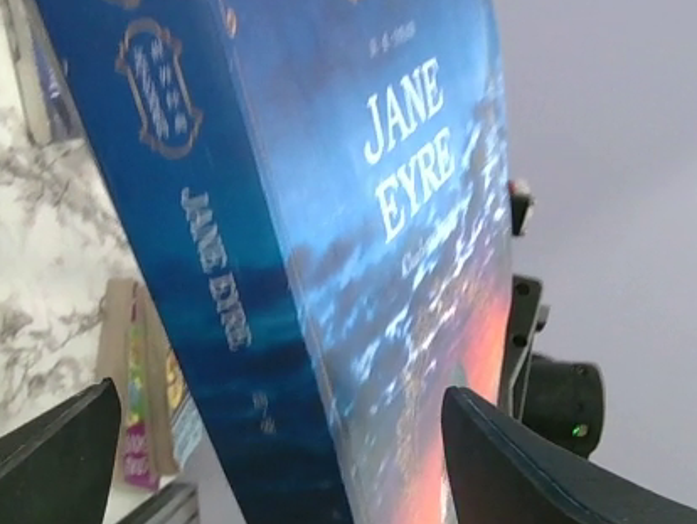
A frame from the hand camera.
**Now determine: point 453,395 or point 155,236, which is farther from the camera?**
point 453,395

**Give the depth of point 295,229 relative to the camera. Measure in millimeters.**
around 104 mm

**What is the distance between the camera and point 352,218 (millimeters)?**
around 124 mm

